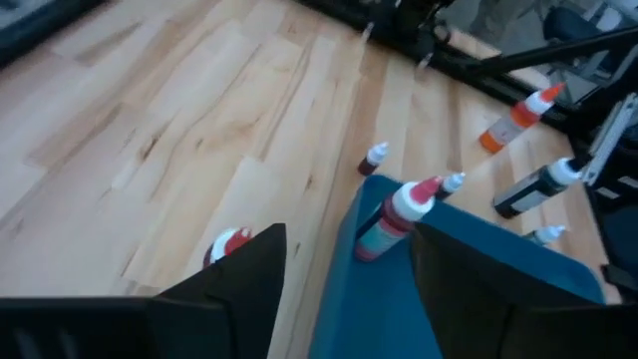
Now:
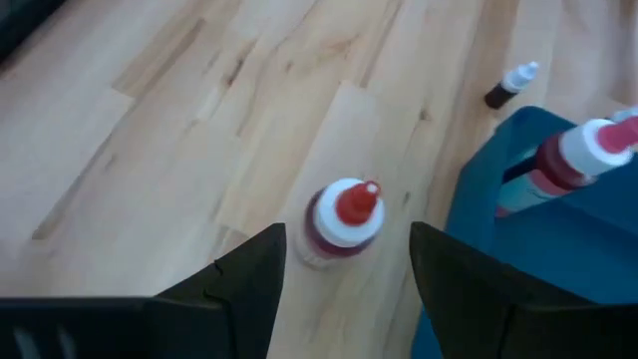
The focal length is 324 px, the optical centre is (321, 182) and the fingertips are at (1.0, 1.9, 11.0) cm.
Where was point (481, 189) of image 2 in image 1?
[347, 236]
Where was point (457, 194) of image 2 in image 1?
[337, 243]
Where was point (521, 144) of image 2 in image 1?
[375, 201]
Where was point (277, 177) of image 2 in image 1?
[185, 235]
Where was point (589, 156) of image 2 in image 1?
[408, 207]
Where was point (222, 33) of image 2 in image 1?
[141, 115]
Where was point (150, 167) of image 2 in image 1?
[60, 230]
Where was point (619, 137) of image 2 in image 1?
[423, 193]
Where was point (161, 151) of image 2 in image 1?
[74, 216]
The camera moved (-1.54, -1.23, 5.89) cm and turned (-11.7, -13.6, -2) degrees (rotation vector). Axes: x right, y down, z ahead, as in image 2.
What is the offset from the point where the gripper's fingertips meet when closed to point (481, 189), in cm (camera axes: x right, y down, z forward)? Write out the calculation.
In image 1: (347, 236)
Lens distortion: small
Corrected for the turn = (347, 236) rotated by (11.7, 13.6, 2) degrees = (426, 172)
Shift in x = 426 - 481 = -55 px
Pixels from centre = 426 - 321 = 105 px
Depth = (focal length * move right - pixels from centre * move ahead) / shift = (324 * (-1.54) - 105 * 5.89) / (-55) = (-498.96 - 618.45) / (-55) = -1117.41 / (-55) = 20.3 cm
Right of the camera = (x - centre x) * depth / focal length = (481 - 321) * 20.3 / 324 = 10.0 cm
Down from the camera = (y - centre y) * depth / focal length = (189 - 182) * 20.3 / 324 = 0.4 cm
From the fingertips = (right, down, depth) - fingertips = (10.0, 0.4, 20.3) - (1.0, 1.9, 11.0) = (9.0, -1.5, 9.3) cm
Between the fingers? no
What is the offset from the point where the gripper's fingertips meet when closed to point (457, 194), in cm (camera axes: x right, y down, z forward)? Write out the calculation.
In image 1: (337, 243)
Lens distortion: small
Corrected for the turn = (337, 243) rotated by (11.7, 13.6, 2) degrees = (415, 179)
Shift in x = 415 - 457 = -42 px
Pixels from centre = 415 - 321 = 94 px
Depth = (focal length * move right - pixels from centre * move ahead) / shift = (324 * (-1.54) - 94 * 5.89) / (-42) = (-498.96 - 553.66) / (-42) = -1052.62 / (-42) = 25.1 cm
Right of the camera = (x - centre x) * depth / focal length = (457 - 321) * 25.1 / 324 = 10.5 cm
Down from the camera = (y - centre y) * depth / focal length = (194 - 182) * 25.1 / 324 = 0.9 cm
From the fingertips = (right, down, depth) - fingertips = (10.5, 0.9, 25.1) - (1.0, 1.9, 11.0) = (9.5, -1.0, 14.1) cm
Between the fingers? no
